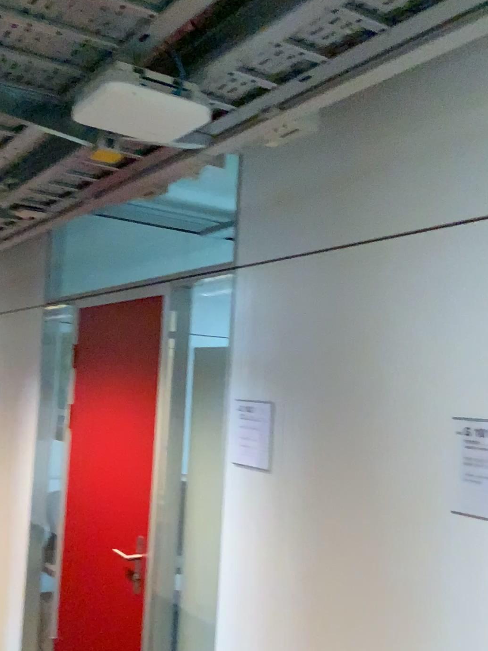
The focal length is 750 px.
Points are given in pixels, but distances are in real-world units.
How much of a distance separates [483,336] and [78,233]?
2.84 meters

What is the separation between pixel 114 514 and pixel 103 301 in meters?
0.94

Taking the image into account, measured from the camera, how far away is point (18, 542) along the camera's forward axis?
432cm

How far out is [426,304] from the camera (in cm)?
181

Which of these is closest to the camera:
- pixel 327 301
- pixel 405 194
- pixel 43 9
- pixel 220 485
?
pixel 43 9

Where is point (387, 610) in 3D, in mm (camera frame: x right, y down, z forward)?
(348, 689, 1817)

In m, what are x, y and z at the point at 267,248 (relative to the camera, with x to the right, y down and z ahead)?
(0.07, -0.25, 2.41)

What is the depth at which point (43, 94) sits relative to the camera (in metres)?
1.54

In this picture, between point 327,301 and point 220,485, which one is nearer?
point 327,301

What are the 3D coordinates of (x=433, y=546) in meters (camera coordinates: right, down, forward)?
(0.43, 0.50, 1.72)

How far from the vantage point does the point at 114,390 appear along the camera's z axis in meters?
3.31

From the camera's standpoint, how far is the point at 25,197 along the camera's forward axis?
248cm

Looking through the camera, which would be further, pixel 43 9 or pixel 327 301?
pixel 327 301

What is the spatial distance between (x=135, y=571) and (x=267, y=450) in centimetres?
98

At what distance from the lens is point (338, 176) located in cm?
213

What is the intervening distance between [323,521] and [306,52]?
1250 millimetres

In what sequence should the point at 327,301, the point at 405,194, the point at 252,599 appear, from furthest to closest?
1. the point at 252,599
2. the point at 327,301
3. the point at 405,194

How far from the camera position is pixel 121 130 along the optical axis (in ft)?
5.16

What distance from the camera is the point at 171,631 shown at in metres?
2.86

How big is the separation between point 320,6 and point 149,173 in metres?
1.01

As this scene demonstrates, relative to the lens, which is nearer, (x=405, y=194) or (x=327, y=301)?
(x=405, y=194)

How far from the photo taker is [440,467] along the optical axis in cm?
172

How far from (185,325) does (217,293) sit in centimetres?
19
